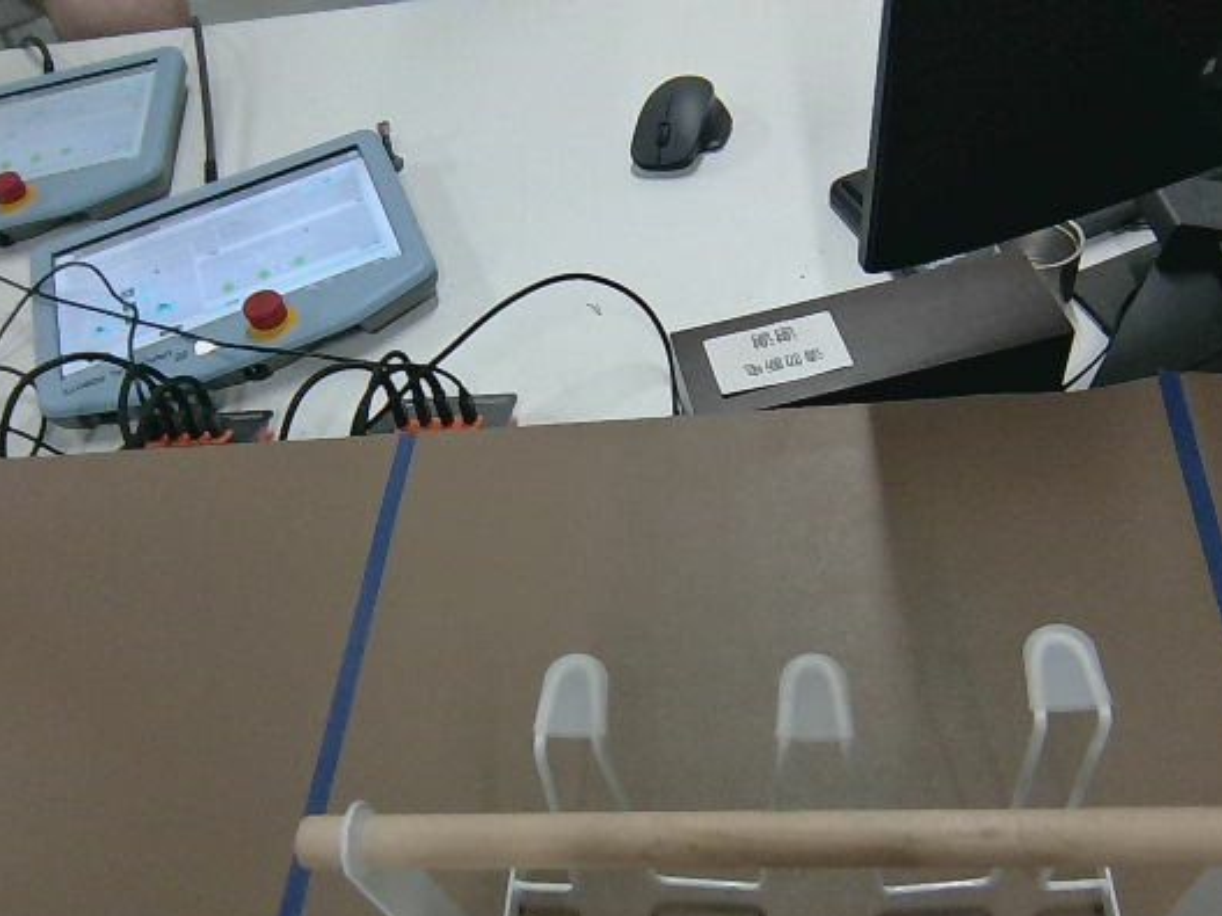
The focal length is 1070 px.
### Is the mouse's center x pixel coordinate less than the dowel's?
yes

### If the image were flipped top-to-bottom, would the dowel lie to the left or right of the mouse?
right

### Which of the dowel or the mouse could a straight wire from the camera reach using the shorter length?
the dowel

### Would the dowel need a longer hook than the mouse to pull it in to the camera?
no

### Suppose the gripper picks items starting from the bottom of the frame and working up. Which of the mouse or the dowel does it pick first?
the dowel

